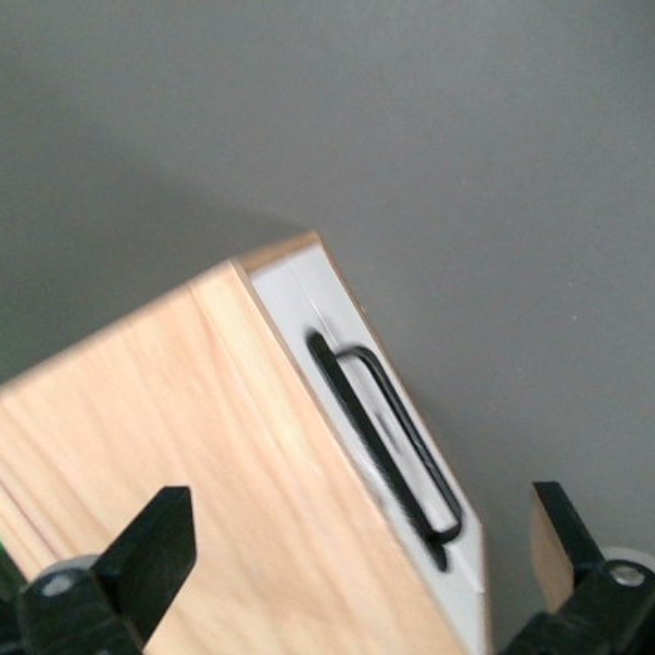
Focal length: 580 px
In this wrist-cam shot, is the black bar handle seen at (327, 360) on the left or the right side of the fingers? left
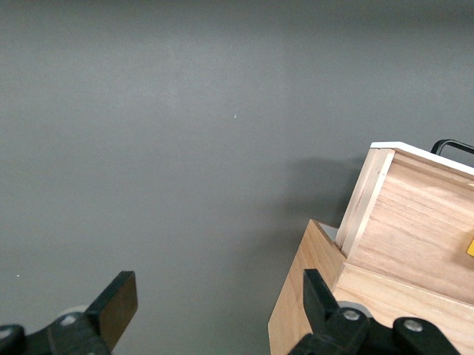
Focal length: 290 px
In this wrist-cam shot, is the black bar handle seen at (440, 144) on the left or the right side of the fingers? right
